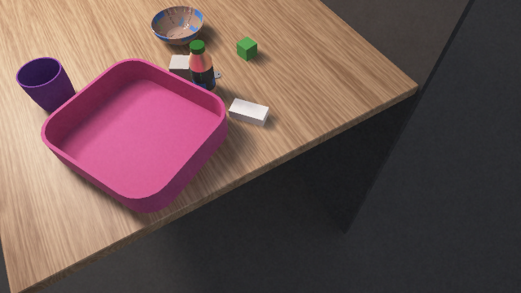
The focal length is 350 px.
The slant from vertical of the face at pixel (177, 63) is 90°.
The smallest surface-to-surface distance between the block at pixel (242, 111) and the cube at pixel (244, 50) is 13.7 cm.
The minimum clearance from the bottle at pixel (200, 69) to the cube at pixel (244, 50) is 10.3 cm.
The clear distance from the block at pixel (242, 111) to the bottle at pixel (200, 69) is 6.0 cm.
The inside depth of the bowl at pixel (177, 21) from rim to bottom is 4.1 cm.
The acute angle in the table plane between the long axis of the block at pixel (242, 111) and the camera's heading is 69°.
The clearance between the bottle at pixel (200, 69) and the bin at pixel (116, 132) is 1.7 cm.
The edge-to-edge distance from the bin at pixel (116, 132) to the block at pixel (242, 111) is 1.1 cm.
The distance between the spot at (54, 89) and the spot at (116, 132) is 14.9 cm.
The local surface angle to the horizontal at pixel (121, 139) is 0°.
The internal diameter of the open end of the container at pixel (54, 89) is 8.2 cm.
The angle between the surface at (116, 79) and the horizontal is 90°.
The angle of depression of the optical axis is 56°.
